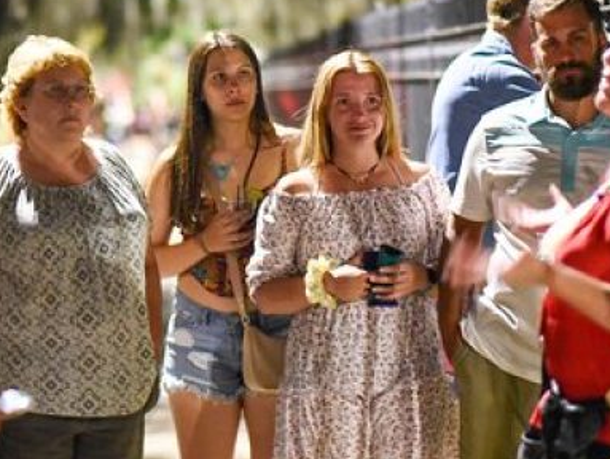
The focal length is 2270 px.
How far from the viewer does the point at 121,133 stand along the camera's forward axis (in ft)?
194

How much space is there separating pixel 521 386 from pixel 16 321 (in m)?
1.44

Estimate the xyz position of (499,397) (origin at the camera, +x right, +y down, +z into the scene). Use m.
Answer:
(0.55, 0.48, 6.47)

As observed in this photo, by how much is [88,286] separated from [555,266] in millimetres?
1890

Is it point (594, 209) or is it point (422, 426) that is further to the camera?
point (422, 426)

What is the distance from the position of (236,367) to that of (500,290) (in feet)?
3.37

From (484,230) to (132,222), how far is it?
1.27 metres

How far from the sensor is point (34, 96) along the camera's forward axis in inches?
250

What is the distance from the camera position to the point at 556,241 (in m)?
5.11

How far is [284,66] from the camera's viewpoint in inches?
1111

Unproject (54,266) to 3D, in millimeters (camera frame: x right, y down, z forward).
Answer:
(-696, 104, 6301)

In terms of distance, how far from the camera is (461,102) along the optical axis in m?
7.19

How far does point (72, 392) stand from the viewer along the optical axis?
20.7 feet

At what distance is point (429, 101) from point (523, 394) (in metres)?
4.20

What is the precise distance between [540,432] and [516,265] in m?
0.55

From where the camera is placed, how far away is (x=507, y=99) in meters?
7.13

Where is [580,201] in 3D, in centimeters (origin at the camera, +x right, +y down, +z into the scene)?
(75, -8, 621)

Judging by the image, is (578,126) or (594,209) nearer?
(594,209)

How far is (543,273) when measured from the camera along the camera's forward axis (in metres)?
4.81

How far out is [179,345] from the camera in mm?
7132
